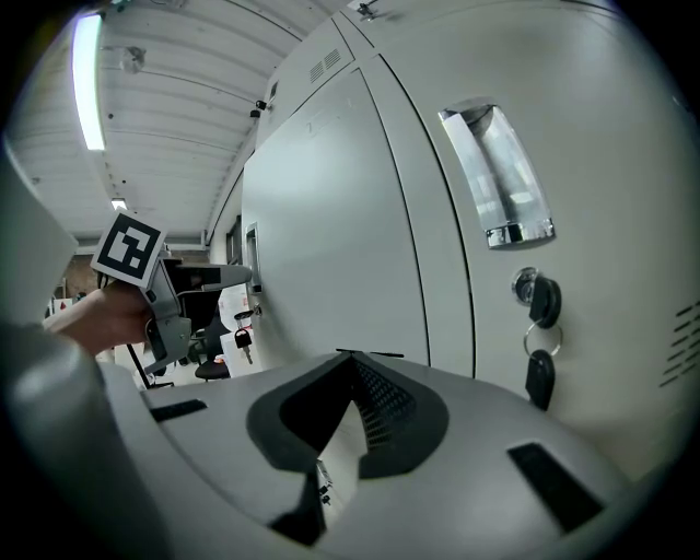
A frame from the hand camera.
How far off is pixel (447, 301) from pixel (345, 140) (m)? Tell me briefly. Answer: Straight line: 0.175m.
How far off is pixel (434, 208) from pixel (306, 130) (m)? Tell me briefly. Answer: Straight line: 0.206m.
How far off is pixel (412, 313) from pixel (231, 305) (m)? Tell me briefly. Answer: Straight line: 1.422m.
